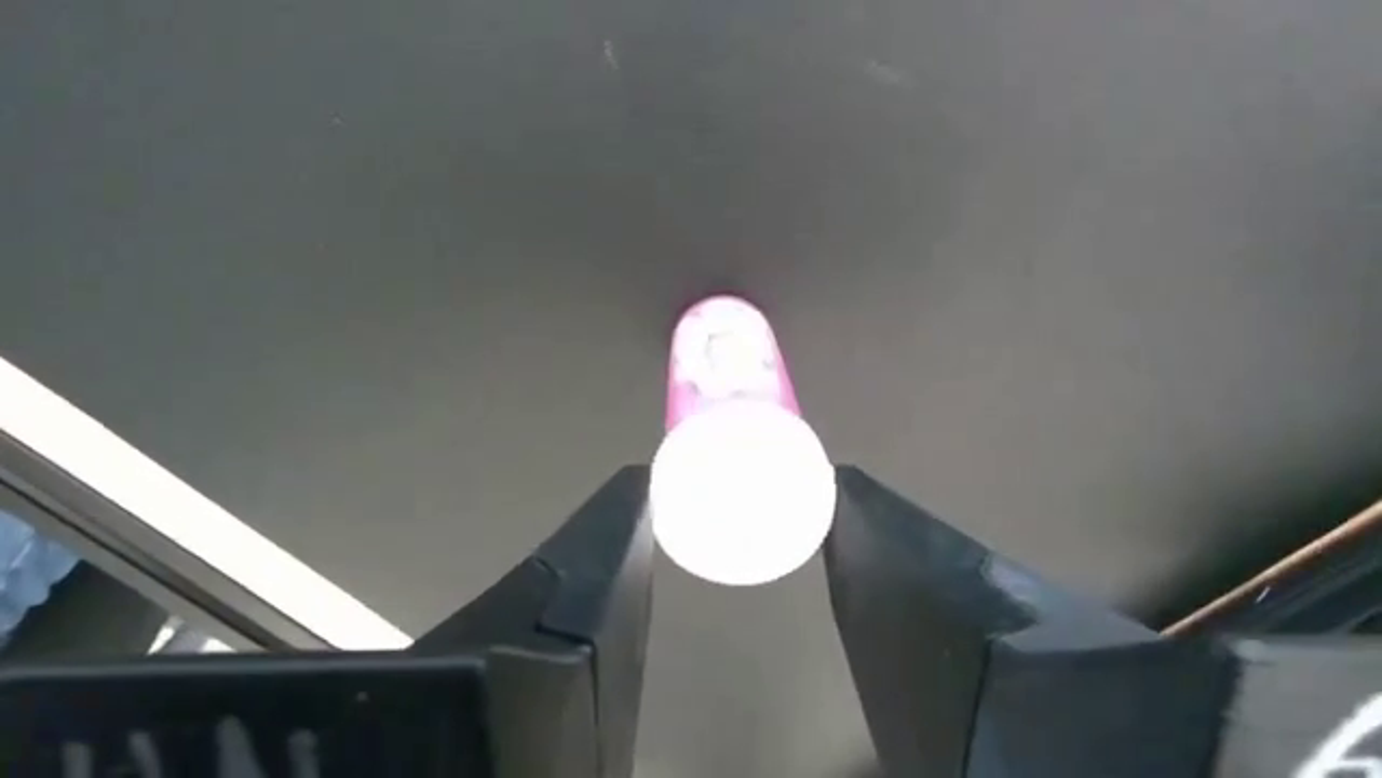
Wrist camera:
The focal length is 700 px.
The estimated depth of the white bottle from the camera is 9.0 centimeters.
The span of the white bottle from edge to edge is 2.0 centimeters.
